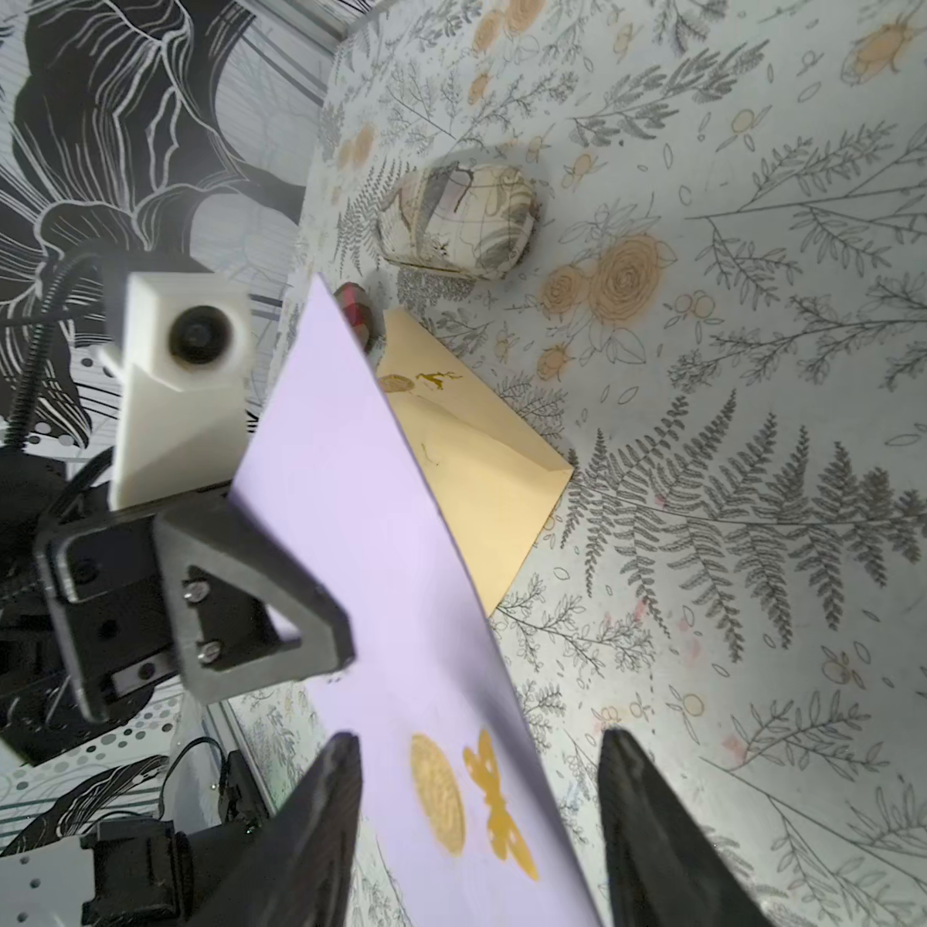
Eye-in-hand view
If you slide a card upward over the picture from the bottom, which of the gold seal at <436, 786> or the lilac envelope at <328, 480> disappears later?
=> the lilac envelope
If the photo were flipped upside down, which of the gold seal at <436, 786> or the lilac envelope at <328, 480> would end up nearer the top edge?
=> the gold seal
